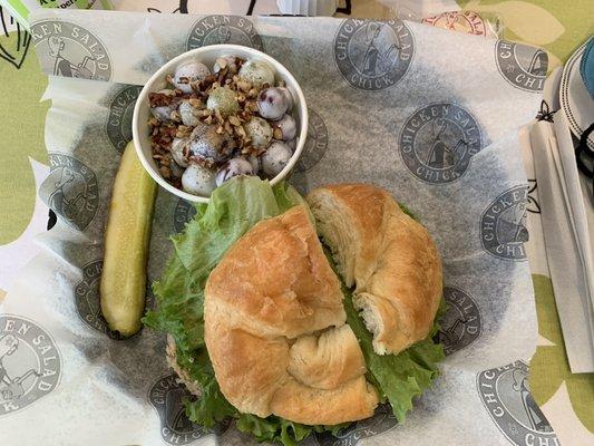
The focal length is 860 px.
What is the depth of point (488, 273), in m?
0.465
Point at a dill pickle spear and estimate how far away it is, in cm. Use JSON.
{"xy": [126, 245], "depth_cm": 47.8}
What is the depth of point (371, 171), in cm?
51.1
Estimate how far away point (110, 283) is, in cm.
47.2
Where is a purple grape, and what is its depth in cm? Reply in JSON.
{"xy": [210, 144], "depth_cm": 45.2}
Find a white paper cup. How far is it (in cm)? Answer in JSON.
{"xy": [210, 60], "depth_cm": 49.1}
